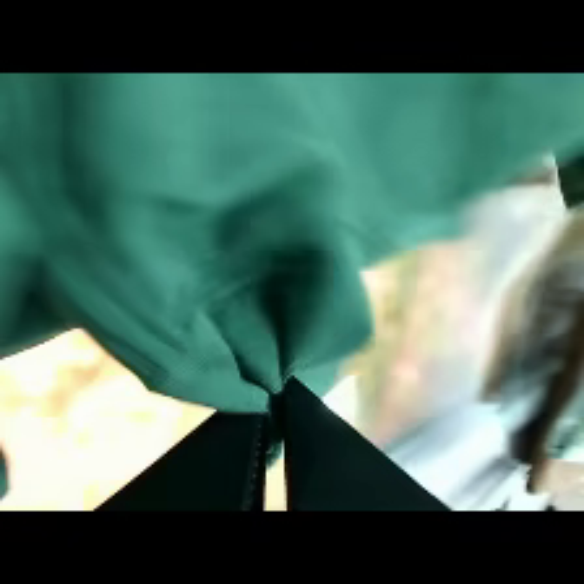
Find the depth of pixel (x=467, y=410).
approx. 62.8 cm
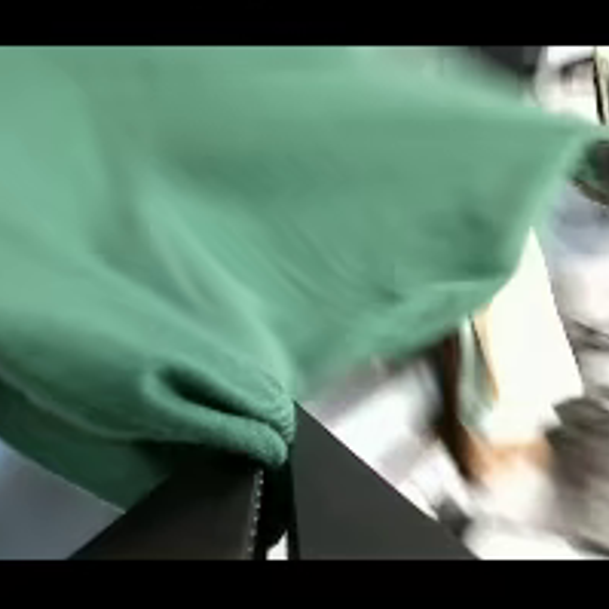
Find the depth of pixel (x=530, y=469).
approx. 114.0 cm
